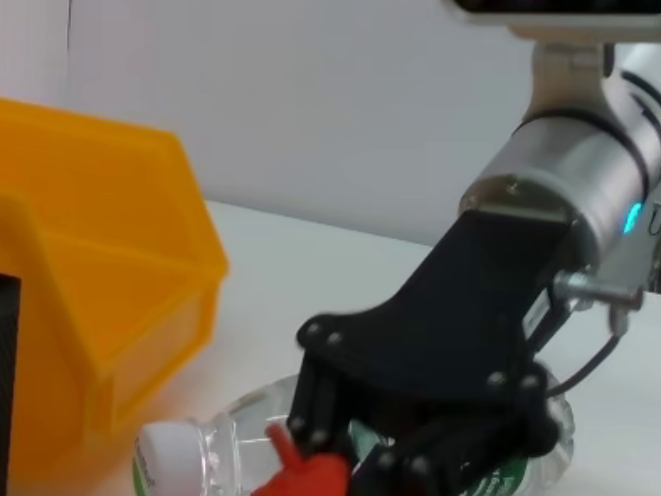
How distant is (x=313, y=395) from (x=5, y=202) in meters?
0.13

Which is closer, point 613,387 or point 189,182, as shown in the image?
point 189,182

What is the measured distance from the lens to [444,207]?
2.638 ft

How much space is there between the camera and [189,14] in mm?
798

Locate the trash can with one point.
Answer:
(0, 263)

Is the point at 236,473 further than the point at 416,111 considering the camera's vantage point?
No

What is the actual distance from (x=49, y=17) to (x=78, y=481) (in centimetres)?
48.5

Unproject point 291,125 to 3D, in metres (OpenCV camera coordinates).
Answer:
(-0.031, -0.098, 0.807)

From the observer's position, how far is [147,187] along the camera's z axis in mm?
479

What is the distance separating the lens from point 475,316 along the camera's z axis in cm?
31.4

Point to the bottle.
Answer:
(264, 448)

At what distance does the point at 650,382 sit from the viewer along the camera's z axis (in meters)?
0.60

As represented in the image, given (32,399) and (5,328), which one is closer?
(5,328)

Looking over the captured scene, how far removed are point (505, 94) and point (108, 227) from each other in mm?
383

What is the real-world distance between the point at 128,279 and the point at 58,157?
0.222 feet

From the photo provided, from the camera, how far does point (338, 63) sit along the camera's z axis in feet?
2.58

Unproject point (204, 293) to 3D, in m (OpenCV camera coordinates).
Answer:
(-0.059, 0.021, 0.477)

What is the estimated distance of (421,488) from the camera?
0.882ft

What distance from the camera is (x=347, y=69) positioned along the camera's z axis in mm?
786
